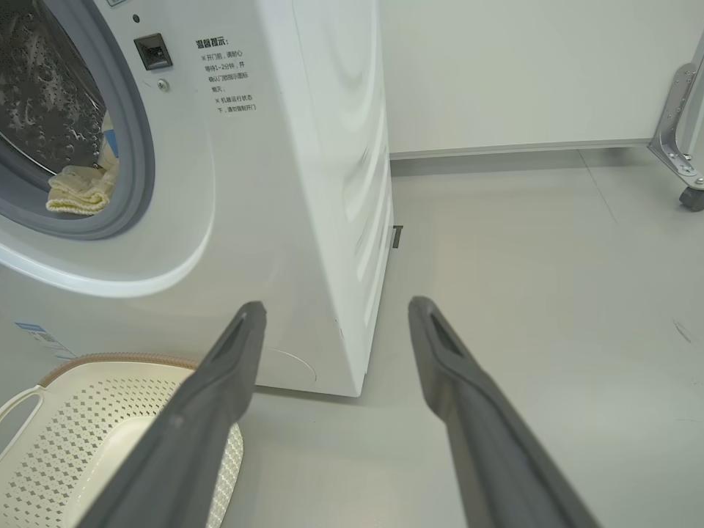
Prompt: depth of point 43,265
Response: about 45 centimeters

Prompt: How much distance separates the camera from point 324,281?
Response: about 34 centimeters

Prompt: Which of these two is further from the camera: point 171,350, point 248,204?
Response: point 171,350

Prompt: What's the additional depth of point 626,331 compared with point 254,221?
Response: about 24 centimeters

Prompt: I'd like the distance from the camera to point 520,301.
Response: about 61 centimeters

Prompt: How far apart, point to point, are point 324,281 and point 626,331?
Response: about 48 centimeters

